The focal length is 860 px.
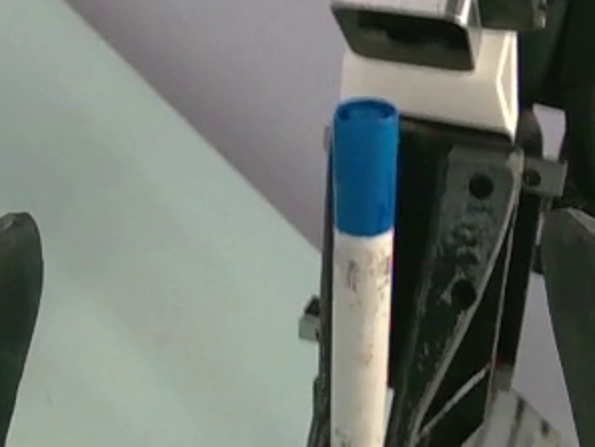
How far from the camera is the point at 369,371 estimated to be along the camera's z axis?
234 millimetres

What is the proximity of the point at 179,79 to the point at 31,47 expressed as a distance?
0.154 meters

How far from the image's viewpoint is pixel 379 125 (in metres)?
0.199

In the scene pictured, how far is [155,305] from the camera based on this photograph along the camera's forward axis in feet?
1.947

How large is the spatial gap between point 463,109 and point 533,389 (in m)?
0.578

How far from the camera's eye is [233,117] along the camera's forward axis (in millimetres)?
789

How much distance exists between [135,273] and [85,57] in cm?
22.0

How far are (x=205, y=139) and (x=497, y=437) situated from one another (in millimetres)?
367

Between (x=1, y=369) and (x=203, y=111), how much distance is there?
2.233 feet

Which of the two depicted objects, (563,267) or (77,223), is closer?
(563,267)

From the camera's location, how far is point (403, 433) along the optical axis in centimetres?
25.4

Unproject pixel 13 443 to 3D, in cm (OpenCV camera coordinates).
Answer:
(-15.0, 11.5, 46.9)

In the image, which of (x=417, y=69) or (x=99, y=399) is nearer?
(x=417, y=69)

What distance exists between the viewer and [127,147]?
0.679m

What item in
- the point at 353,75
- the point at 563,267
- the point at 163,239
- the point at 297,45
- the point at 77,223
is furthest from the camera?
the point at 297,45

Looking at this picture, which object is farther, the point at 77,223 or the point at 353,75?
the point at 77,223

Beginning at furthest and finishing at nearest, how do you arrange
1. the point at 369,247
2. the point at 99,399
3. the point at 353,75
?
the point at 99,399, the point at 353,75, the point at 369,247

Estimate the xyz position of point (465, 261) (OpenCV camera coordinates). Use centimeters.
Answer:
(5.1, 1.1, 26.1)

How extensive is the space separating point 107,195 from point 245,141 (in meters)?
0.195

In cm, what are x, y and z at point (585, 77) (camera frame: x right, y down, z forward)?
(11.0, -5.6, 32.1)

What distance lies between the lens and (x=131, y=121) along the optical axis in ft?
2.306

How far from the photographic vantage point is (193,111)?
0.801m

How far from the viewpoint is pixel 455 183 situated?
0.264m
